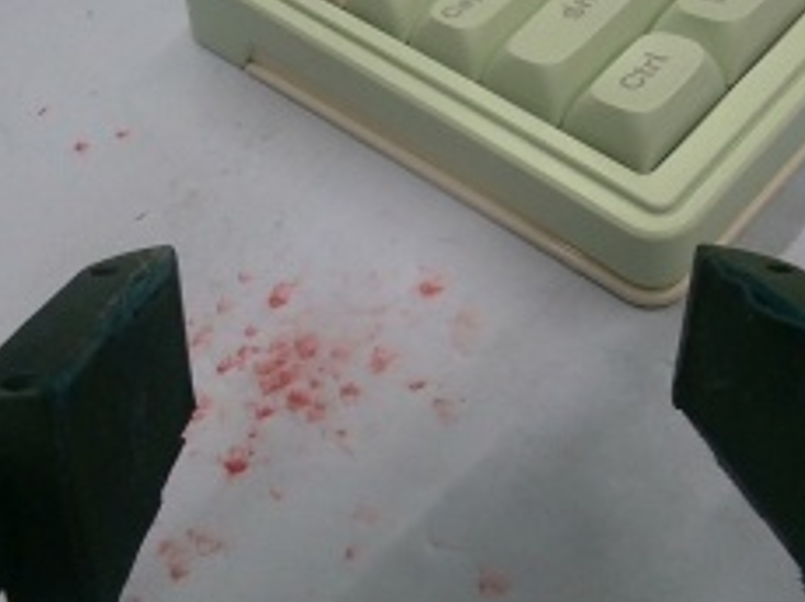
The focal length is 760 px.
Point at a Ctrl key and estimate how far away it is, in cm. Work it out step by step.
Location: (649, 96)
Edges: (603, 148), (695, 47)
Span in pixels = √((695 - 603)² + (148 - 47)²) = 137 px
Real span ≈ 2.2 cm
Depth = focal length × real span / span in pixels = 760 × 2.2 / 137 = 12.2 cm
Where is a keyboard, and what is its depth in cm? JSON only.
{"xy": [603, 75], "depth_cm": 12.7}
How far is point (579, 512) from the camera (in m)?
0.123
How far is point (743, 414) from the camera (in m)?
0.093
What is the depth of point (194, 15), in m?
0.196
